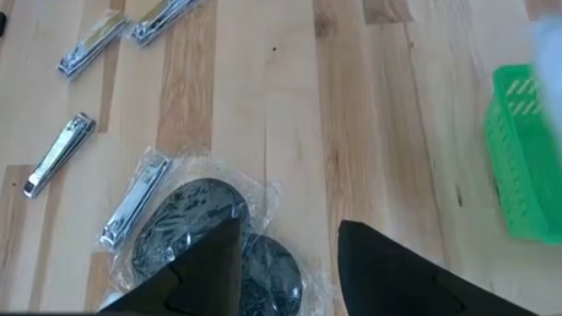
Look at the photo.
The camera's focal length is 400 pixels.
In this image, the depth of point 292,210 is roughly 295 mm.
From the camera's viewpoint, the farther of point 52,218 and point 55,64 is point 55,64.
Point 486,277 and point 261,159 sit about 174 mm from each other.
